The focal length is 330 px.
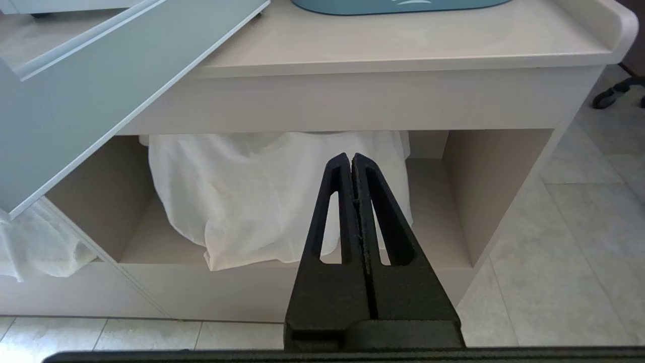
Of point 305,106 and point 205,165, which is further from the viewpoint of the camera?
point 205,165

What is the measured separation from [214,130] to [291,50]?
0.498 ft

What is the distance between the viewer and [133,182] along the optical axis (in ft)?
2.671

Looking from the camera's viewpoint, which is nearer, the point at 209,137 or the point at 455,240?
the point at 209,137

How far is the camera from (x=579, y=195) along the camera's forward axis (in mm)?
1266

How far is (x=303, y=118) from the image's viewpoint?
1.363 feet

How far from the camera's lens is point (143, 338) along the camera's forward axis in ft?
3.385

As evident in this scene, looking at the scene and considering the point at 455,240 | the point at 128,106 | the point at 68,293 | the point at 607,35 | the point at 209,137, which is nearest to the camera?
the point at 128,106

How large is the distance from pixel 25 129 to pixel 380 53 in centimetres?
31.6

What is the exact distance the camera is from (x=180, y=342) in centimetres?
100.7

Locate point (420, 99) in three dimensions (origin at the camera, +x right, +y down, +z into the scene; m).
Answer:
(0.113, -0.097, 0.385)

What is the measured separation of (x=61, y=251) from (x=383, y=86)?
0.849 meters

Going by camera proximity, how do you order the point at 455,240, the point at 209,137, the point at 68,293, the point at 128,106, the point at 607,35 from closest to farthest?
the point at 128,106 → the point at 607,35 → the point at 209,137 → the point at 455,240 → the point at 68,293

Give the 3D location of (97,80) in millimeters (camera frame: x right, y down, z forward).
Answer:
(-178, -79, 253)

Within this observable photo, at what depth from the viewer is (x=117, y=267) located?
779mm

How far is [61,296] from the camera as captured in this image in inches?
36.90

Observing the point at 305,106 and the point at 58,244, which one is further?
the point at 58,244

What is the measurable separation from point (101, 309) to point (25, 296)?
0.655ft

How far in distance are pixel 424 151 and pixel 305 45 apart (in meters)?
0.601

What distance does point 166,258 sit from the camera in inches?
30.18

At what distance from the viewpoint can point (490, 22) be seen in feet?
1.279

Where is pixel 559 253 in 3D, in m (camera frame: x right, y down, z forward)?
(0.821, 0.255, 1.127)

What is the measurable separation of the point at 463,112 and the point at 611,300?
3.559 feet
